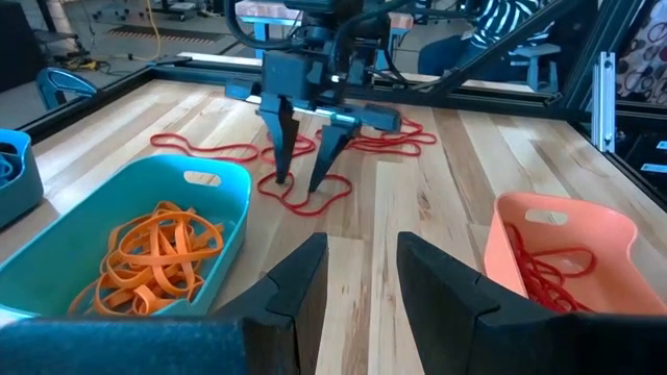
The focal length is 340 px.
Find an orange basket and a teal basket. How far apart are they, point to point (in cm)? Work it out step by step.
Orange basket: at (615, 291), depth ≈ 24.7 cm
Teal basket: at (22, 192), depth ≈ 28.7 cm
Offset across the image ≈ 48.2 cm
Depth offset = 28.7 - 24.7 = 4.0 cm
Total distance = sqrt(offset across the image^2 + depth offset^2) = sqrt(48.2^2 + 4.0^2) = 48.4 cm
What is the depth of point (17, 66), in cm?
274.1
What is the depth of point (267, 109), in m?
0.335
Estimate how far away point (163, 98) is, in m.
0.537
